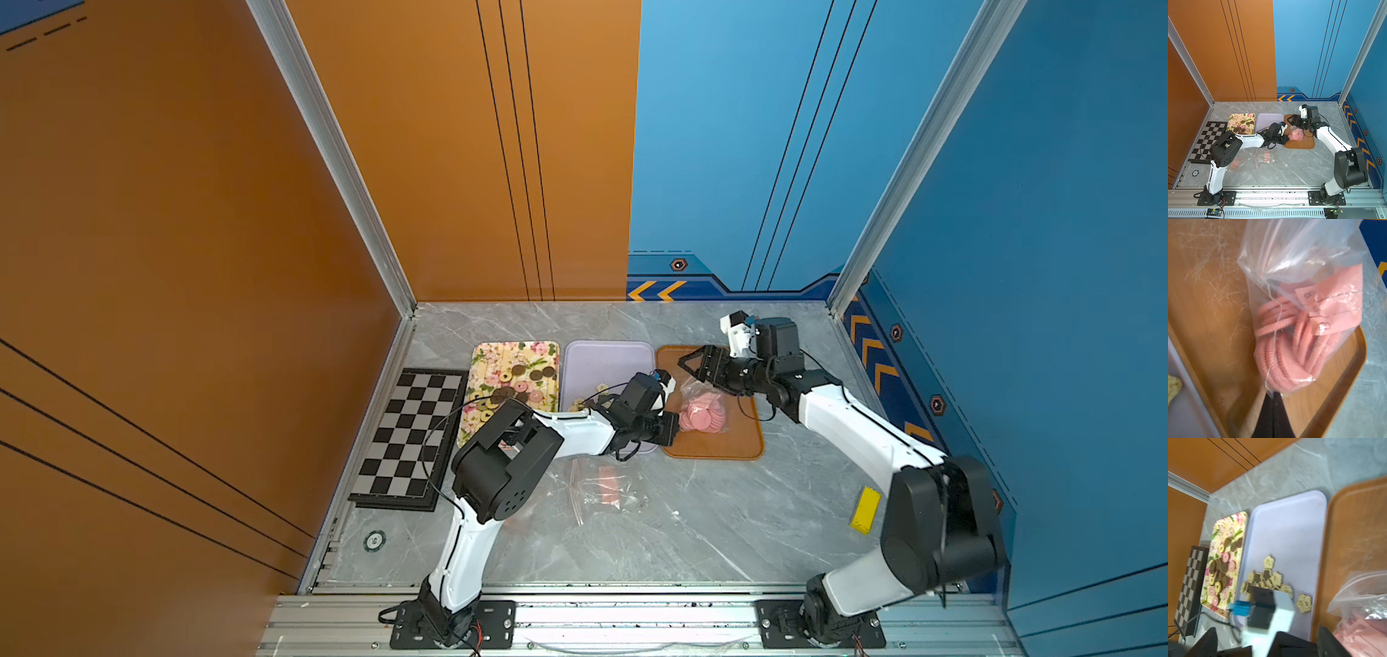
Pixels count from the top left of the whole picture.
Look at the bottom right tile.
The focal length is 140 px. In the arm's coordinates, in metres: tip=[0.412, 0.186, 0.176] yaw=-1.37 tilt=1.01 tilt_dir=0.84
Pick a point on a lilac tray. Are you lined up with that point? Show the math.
Lilac tray: at (1289, 527)
Where the gripper would land if lowered vertically: (1345, 616)
Offset right in the picture ≈ -0.100 m
Offset up in the picture ≈ 0.165 m
Picture right, in the arm's axes = (cos(yaw), sin(yaw)) = (cos(-1.37), sin(-1.37)) = (0.199, -0.980)
Picture up, in the arm's axes = (-sin(yaw), cos(yaw)) = (0.980, 0.199)
Move = offset right × picture right + offset up × picture up = -0.100 × (0.199, -0.980) + 0.165 × (0.980, 0.199) = (0.142, 0.131) m
Target = tip + move = (0.412, 0.186) + (0.142, 0.131) = (0.554, 0.317) m
Distance to move = √(0.142² + 0.131²) = 0.193 m
Lined up (within 0.02 m)? 0.193 ≥ 0.02, so no
